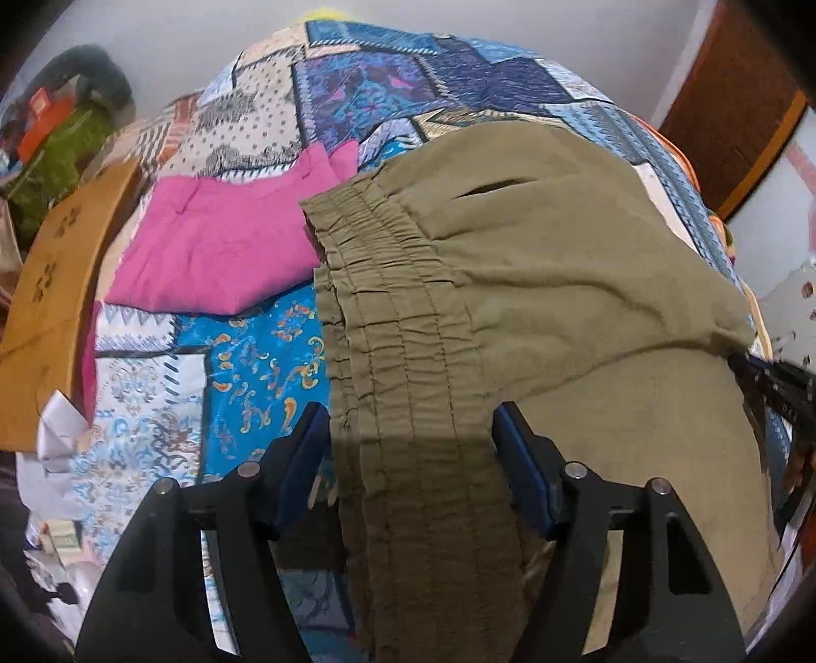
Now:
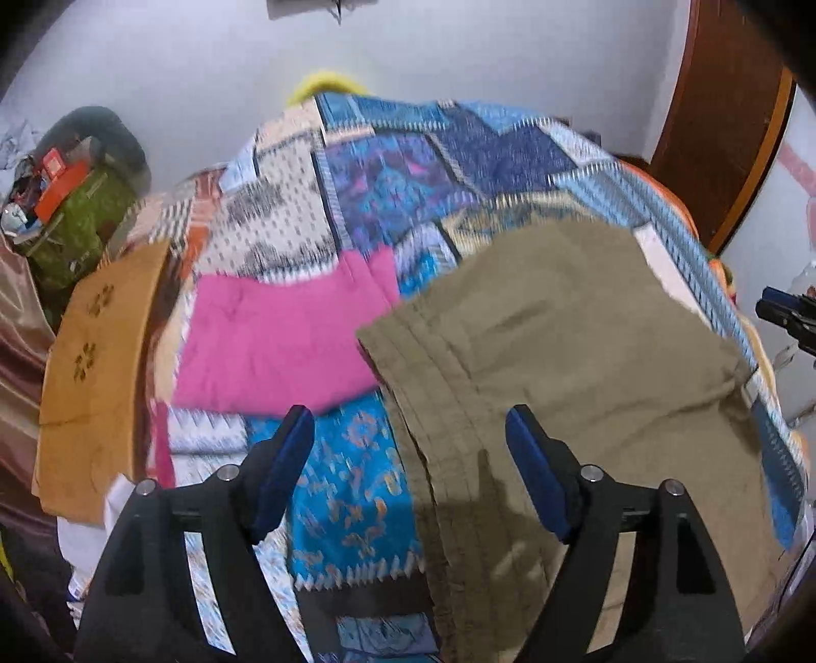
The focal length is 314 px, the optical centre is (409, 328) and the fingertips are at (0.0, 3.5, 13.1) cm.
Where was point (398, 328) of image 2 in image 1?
[345, 196]
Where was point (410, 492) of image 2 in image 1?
[328, 387]
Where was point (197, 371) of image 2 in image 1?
[134, 267]
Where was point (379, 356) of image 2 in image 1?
[320, 222]
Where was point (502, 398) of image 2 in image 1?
[467, 261]
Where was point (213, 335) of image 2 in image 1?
[158, 232]
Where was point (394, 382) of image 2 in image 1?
[332, 247]
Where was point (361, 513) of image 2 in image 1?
[269, 417]
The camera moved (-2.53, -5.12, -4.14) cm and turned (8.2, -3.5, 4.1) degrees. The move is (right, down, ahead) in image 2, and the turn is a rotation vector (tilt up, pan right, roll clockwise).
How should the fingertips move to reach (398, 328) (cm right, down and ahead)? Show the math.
Same point in image 1: (345, 196)
Lens distortion: too large to triangulate
Depth by eye ≈ 22.8 cm
Right of the camera = (x − centre x) × depth / focal length = (398 − 409) × 22.8 / 314 = -0.8 cm
Down from the camera = (y − centre y) × depth / focal length = (328 − 328) × 22.8 / 314 = 0.0 cm
Offset = (right, down, depth) − fingertips = (-0.8, 0.0, 22.8) − (0.0, 3.5, 13.1) = (-0.8, -3.5, 9.7) cm
Between the fingers? no
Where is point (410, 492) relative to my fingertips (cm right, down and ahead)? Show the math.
Same point in image 1: (328, 387)
Lens distortion: noticeable, but triangulation still works here
With the camera's turn undone = (328, 387) rotated by (-8.2, 3.5, -4.1) degrees = (352, 439)
Disparity in x = 352 − 410 = -58 px
Pixels from centre = 352 − 409 = -57 px
Depth = (focal length × move right − pixels from centre × move ahead) / disparity = (314 × (-2.53) − (-57) × (-4.14)) / (-58) = (-794.42 − 235.98) / (-58) = -1030.4 / (-58) = 17.8 cm
Right of the camera ≈ 0.1 cm
Down from the camera ≈ 10.3 cm
Offset = (right, down, depth) − fingertips = (0.1, 10.3, 17.8) − (0.0, 3.5, 13.1) = (0.1, 6.8, 4.7) cm
Between the fingers? no
